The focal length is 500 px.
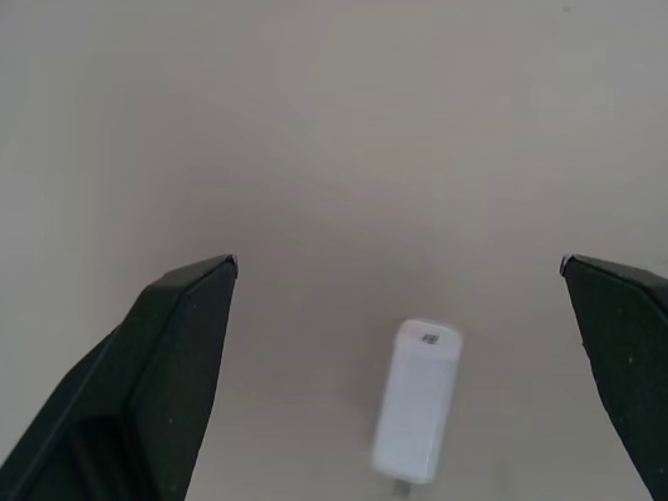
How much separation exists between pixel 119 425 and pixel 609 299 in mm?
78

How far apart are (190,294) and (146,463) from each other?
0.080ft

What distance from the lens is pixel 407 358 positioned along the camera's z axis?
15.6 cm

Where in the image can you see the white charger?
[417, 401]

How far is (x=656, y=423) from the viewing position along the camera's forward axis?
7.1 cm

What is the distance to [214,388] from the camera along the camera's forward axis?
0.09 metres

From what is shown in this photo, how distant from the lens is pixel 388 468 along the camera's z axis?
0.522 feet

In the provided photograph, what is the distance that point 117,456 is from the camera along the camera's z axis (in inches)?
2.46

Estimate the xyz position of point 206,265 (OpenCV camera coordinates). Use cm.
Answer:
(-2.3, 0.3, 9.3)

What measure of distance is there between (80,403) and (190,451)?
2.2 centimetres

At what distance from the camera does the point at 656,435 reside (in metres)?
0.07

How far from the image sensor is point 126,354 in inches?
2.57

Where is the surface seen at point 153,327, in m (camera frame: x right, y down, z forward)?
(-0.025, 0.010, 0.069)

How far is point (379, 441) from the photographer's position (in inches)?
6.32

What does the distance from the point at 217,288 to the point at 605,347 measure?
0.07 metres
